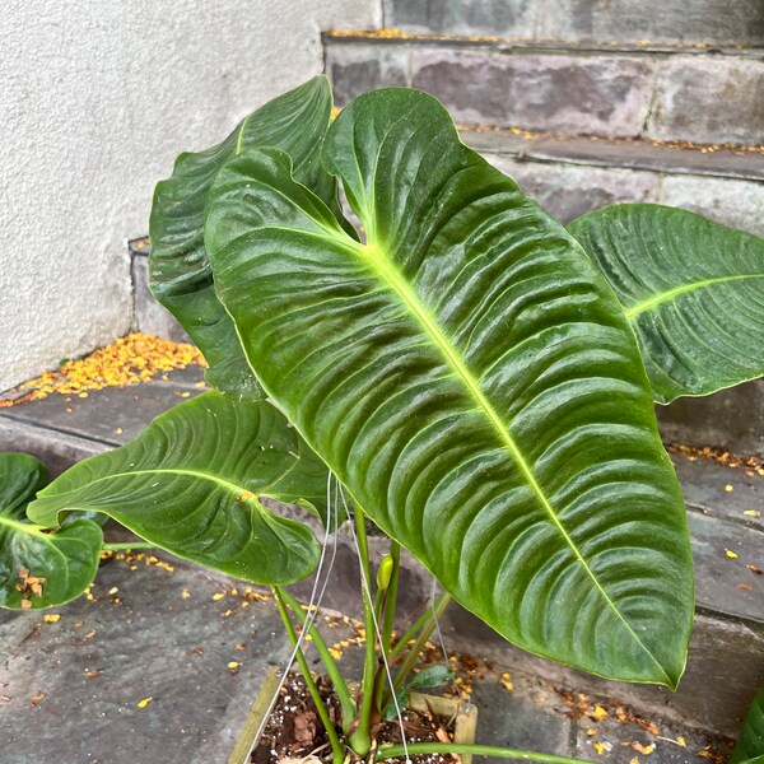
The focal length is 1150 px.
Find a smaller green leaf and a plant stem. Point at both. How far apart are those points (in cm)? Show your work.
Smaller green leaf: pixel (187, 224), depth ≈ 83.9 cm
Plant stem: pixel (371, 639), depth ≈ 85.0 cm
Gap across the image ≈ 33.4 cm
Depth gap = 85.0 − 83.9 = 1.1 cm
Total distance = √(gap across the image² + depth gap²) = √(33.4² + 1.1²) = 33.4 cm
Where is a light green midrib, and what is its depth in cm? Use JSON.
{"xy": [490, 414], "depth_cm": 68.2}
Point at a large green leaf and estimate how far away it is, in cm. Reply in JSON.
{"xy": [465, 385], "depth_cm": 68.7}
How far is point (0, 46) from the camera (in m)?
1.199
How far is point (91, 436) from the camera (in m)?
1.229
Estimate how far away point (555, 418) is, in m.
0.678
